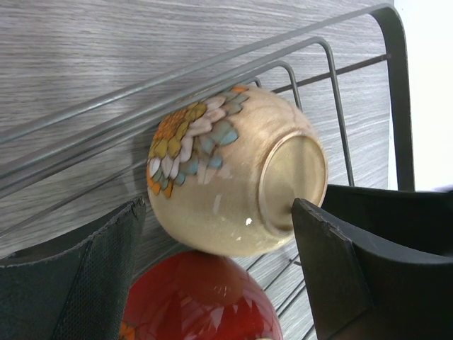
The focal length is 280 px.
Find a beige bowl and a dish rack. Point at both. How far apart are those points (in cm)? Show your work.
Beige bowl: at (233, 156), depth: about 12.7 cm
Dish rack: at (46, 162), depth: about 14.9 cm
Offset across the image: about 10.1 cm
Depth offset = 14.9 - 12.7 = 2.2 cm
Straight-line distance = sqrt(offset across the image^2 + depth offset^2) = sqrt(10.1^2 + 2.2^2) = 10.3 cm
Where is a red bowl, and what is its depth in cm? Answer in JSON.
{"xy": [197, 295], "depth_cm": 14.8}
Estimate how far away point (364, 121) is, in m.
0.362
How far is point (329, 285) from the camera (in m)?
0.101
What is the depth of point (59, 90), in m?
0.149
